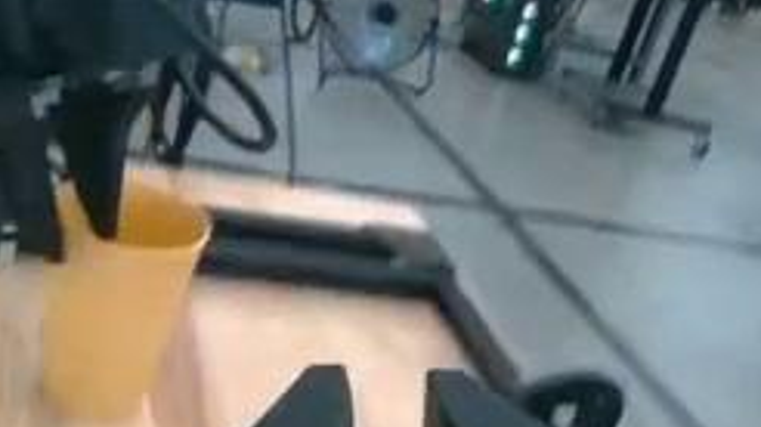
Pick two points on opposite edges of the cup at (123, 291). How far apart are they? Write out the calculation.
Actual size ≈ 12.2 cm
Edge pixels: (109, 414), (137, 181)
Apparent size = √((137 - 109)² + (414 - 181)²) = 235 px
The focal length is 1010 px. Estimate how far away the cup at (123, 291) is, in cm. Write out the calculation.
Depth = focal length × actual size / apparent size = 1010 × 12.2 / 235 = 52.4 cm
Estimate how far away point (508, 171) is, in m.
3.83
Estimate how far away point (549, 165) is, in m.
4.06
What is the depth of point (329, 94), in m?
4.11
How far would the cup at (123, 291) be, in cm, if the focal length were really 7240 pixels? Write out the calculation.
Depth = focal length × actual size / apparent size = 7240 × 12.2 / 235 = 375.9 cm
